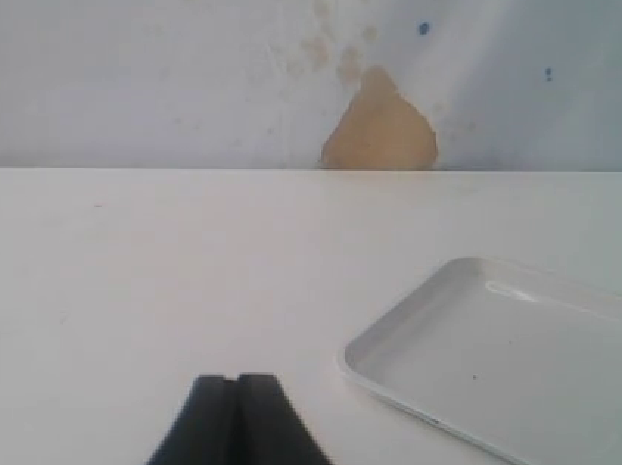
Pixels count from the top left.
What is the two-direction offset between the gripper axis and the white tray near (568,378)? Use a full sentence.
To center the white tray near (568,378) on the tool axis, the gripper moves 19.7 centimetres right and 16.1 centimetres down.

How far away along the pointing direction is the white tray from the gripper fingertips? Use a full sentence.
The gripper's remaining advance to be level with the white tray is 26.2 centimetres.

